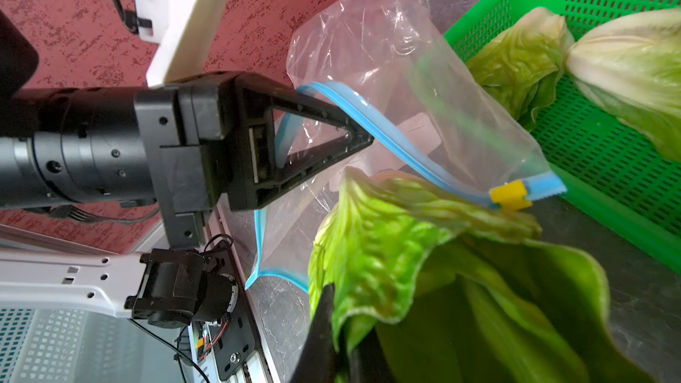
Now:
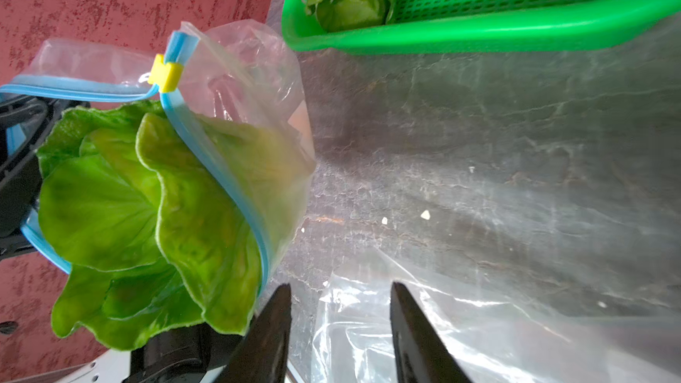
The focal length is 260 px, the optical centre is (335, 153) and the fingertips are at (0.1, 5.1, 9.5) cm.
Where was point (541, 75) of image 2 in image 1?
[627, 264]
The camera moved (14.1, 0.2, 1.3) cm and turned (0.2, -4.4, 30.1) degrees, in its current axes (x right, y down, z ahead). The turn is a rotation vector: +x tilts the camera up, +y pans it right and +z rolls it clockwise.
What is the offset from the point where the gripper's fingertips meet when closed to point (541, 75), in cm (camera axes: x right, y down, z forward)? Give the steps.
Match in image 1: (627, 264)
Lens distortion: small
Without the rotation = (627, 264) rotated by (-0.2, 4.4, -30.1) degrees = (696, 93)
Shift in x = 696 - 541 = 155 px
Pixels from centre = 696 - 335 = 361 px
Depth = (focal length × move right - pixels from centre × move ahead) / shift = (260 × 14.1 - 361 × 1.3) / 155 = (3666 - 469.3) / 155 = 3196.7 / 155 = 20.6 cm
Right of the camera ≈ 16.3 cm
Down from the camera ≈ -5.8 cm
From the fingertips = (right, down, depth) - fingertips = (16.3, -5.8, 20.6) - (0.1, 5.1, 9.5) = (16.2, -10.9, 11.1) cm
Between the fingers? no
